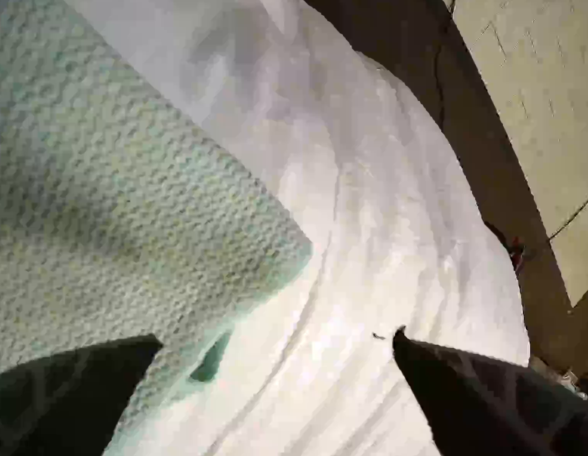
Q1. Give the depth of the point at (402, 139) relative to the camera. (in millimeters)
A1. 372 mm

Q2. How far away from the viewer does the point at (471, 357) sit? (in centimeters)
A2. 8.8 cm

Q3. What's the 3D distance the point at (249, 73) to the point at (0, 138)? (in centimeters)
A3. 13.1 cm

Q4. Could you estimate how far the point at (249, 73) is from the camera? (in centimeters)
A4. 19.9 cm

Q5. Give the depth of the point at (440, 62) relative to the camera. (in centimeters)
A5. 115.3 cm

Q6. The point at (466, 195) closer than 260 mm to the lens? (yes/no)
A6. no

